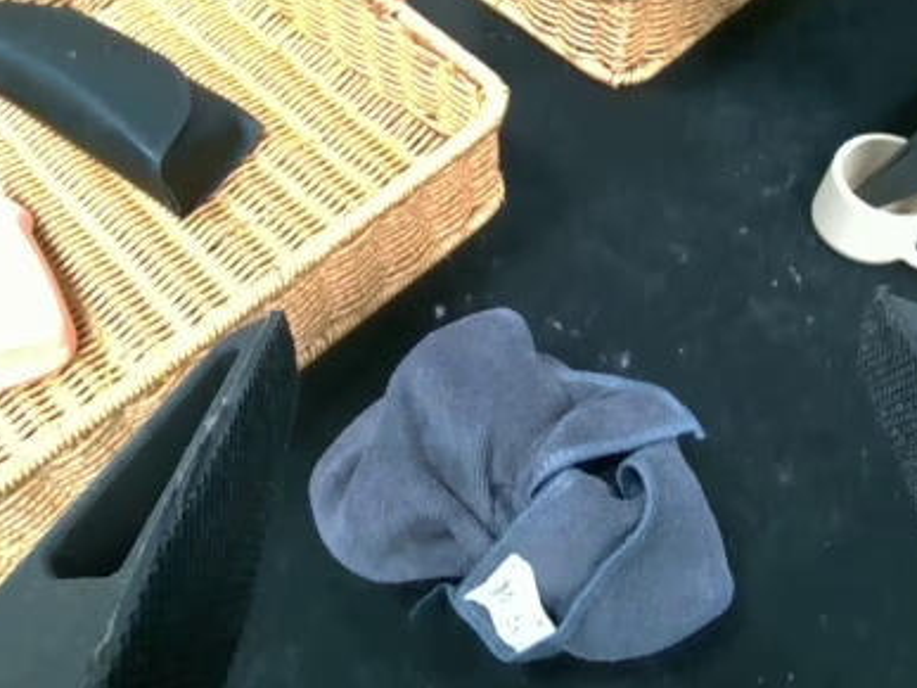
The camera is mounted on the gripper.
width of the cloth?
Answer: It measures about 149 millimetres.
